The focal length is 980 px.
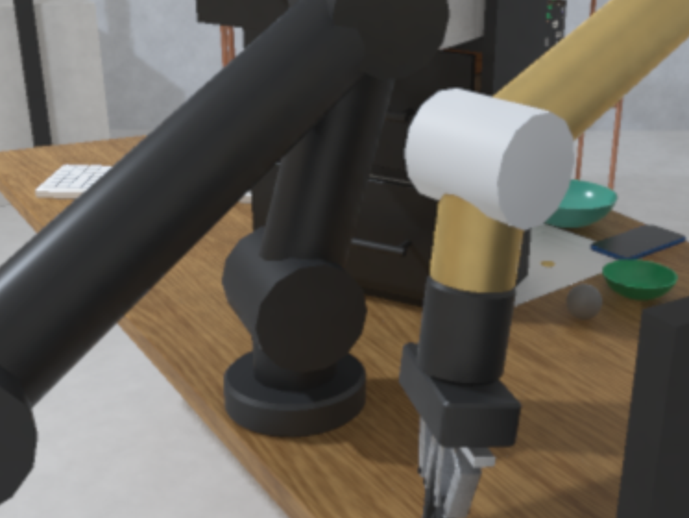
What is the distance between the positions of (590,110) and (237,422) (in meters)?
0.513

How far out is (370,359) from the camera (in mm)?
1058

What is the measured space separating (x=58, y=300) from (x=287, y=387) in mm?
301

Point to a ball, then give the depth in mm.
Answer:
(584, 302), 1120 mm

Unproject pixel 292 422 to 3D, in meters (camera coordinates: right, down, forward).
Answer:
(-0.046, 0.149, 0.905)

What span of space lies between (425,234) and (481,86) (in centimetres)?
18.3

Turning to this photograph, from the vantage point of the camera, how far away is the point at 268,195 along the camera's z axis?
1.227 m

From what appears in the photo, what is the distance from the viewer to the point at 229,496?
75.29 inches

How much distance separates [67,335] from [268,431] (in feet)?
0.933

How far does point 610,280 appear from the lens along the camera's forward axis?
1186 millimetres

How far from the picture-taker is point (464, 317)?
53.5 cm

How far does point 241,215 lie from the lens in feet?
4.905

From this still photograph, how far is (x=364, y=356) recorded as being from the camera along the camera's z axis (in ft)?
3.497

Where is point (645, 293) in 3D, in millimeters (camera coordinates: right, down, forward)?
(367, 41, 1166)

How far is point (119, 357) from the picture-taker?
246.3 centimetres

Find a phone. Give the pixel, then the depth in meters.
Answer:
(638, 243), 1.361 meters
